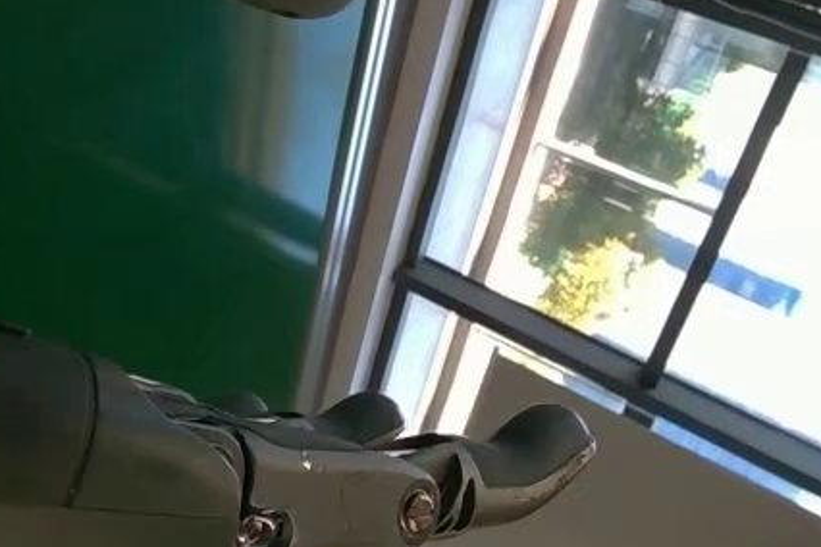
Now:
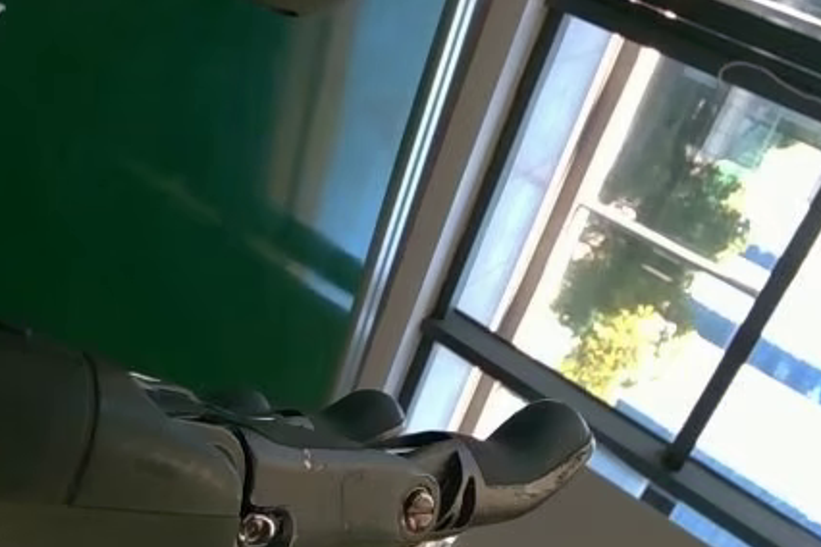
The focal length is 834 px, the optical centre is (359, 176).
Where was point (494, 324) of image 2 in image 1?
[465, 269]
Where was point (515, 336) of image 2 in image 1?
[487, 278]
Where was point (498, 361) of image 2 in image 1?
[473, 303]
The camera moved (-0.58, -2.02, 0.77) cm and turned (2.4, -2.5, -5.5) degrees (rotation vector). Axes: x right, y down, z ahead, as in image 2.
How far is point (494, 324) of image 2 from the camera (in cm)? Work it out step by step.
In image 1: (465, 269)
Lens distortion: small
With the camera's turn undone = (465, 269) rotated by (-2.4, 2.5, 5.5) degrees = (492, 317)
Parallax in y = 317 - 324 = -7 px, too small to triangulate
Depth by eye ≈ 264.2 cm
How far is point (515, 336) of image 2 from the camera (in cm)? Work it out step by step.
In image 1: (487, 278)
Lens distortion: small
With the camera's turn undone = (487, 278) rotated by (-2.4, 2.5, 5.5) degrees = (513, 328)
Parallax in y = 328 - 336 = -8 px, too small to triangulate
Depth by eye ≈ 261.0 cm
